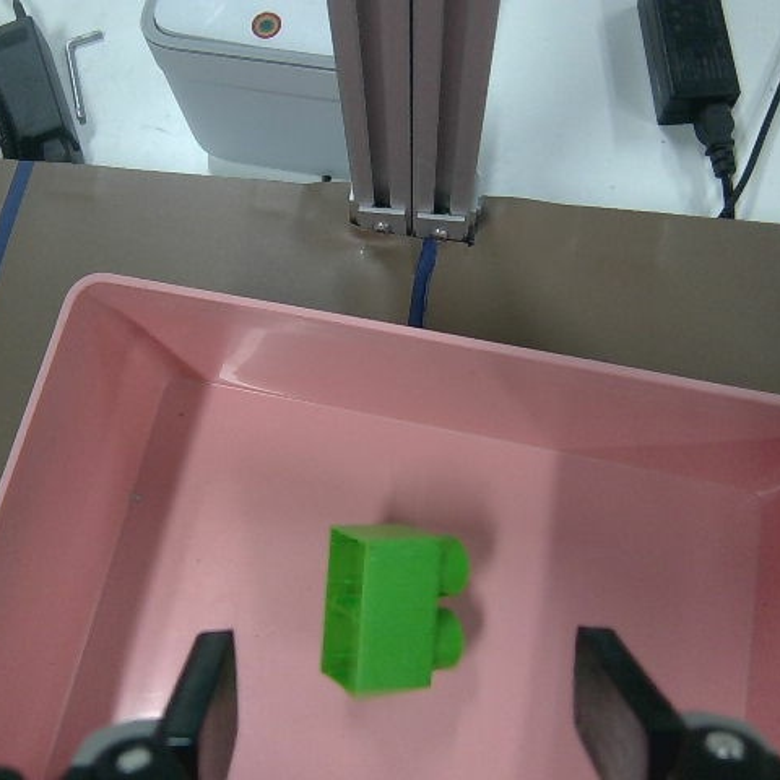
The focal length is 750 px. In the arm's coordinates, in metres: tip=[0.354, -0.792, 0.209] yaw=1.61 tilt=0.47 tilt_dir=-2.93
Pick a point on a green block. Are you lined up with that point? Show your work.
Green block: pixel (389, 634)
Going straight down, the gripper lands at: (413, 672)
Offset right in the picture ~ -0.009 m
Offset up in the picture ~ 0.013 m
Picture right, in the arm's axes = (cos(yaw), sin(yaw)) = (cos(1.61), sin(1.61)) = (-0.039, 0.999)
Picture up, in the arm's axes = (-sin(yaw), cos(yaw)) = (-0.999, -0.039)
Move = offset right * picture right + offset up * picture up = -0.009 * (-0.039, 0.999) + 0.013 * (-0.999, -0.039) = (-0.013, -0.009) m
New position = tip + move = (0.354, -0.792) + (-0.013, -0.009) = (0.341, -0.801) m
Length of the move = sqrt((-0.013)**2 + (-0.009)**2) = 0.016 m
Lined up (within 0.02 m)? 0.016 < 0.02, so yes
